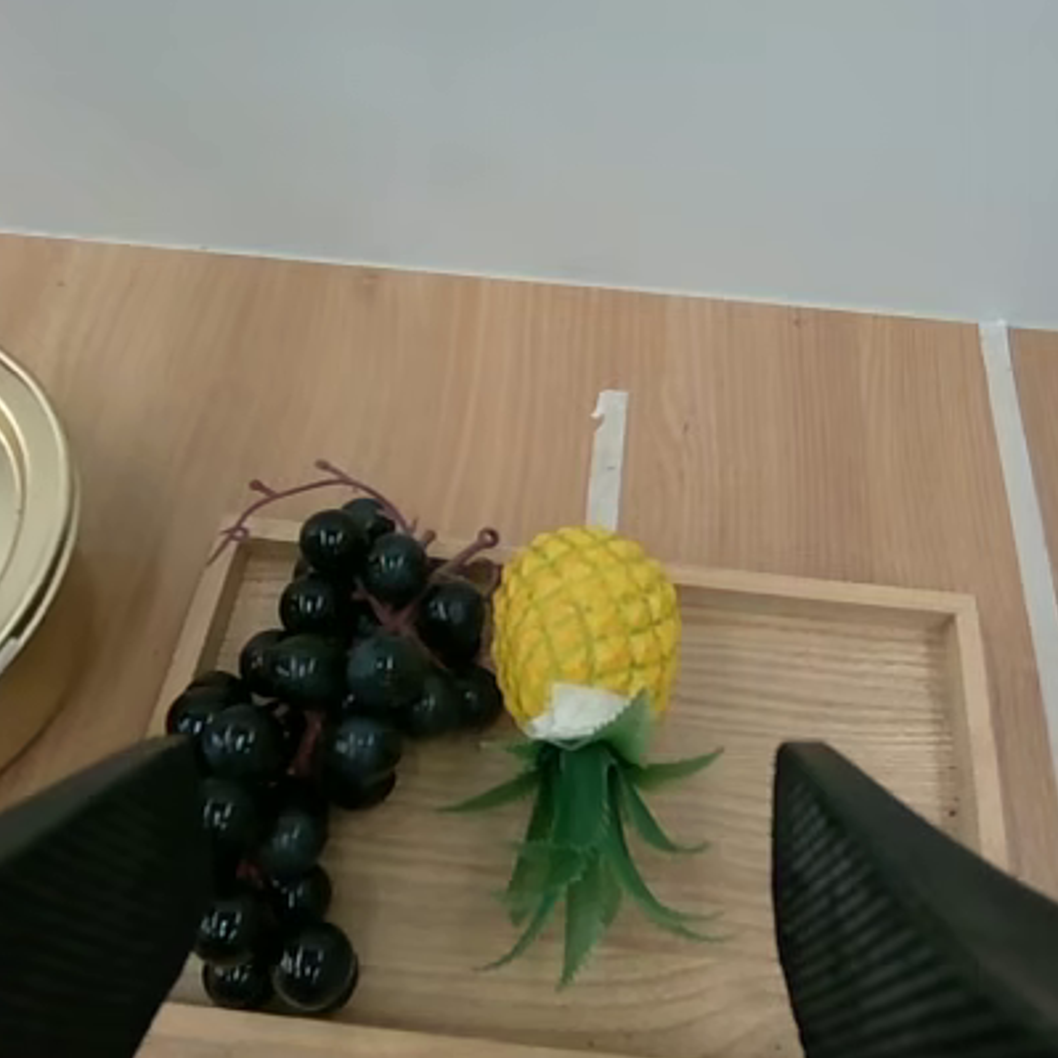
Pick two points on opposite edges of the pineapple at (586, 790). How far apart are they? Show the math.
Actual span ~ 12.6 cm
Edge pixels: (576, 972), (601, 530)
Apparent span = sqrt((601 - 576)**2 + (972 - 530)**2) = 443 px
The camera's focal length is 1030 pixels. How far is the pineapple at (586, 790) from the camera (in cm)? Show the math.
Distance = focal length * actual span / apparent span = 1030 * 12.6 / 443 = 29.3 cm
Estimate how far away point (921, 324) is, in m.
0.453
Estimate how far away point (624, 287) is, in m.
0.457
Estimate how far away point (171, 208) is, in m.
0.438
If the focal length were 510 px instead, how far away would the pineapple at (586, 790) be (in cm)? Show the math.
Distance = focal length * actual span / apparent span = 510 * 12.6 / 443 = 14.5 cm
